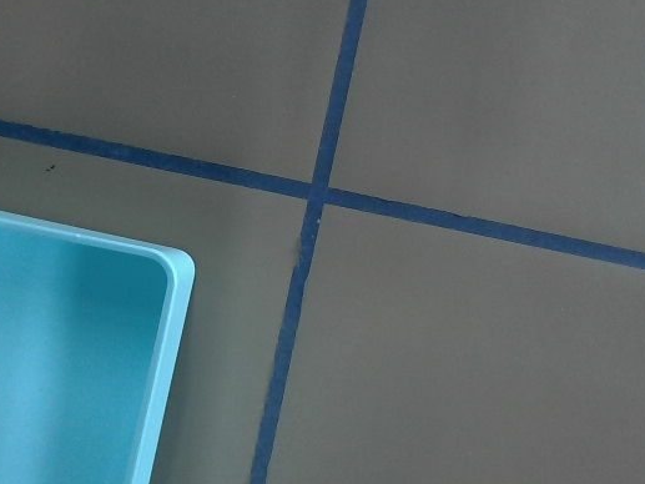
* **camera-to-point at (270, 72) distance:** 35.1 cm
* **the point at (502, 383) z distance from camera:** 36.7 cm
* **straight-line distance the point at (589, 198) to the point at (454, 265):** 9.5 cm
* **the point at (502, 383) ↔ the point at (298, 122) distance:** 20.7 cm
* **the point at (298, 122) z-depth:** 35.3 cm
